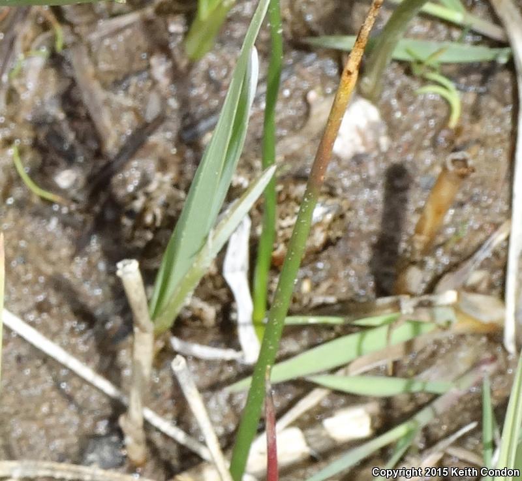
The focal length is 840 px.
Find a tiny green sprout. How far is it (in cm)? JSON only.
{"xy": [439, 79], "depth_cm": 12.8}
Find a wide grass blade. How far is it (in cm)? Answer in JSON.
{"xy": [340, 350], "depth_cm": 11.7}
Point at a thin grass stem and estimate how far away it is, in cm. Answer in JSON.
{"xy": [31, 181], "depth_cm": 12.7}
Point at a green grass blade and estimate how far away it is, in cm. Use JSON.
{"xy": [421, 49], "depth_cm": 12.8}
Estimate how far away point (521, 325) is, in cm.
12.0
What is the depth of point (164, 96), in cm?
13.0
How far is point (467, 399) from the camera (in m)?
0.120
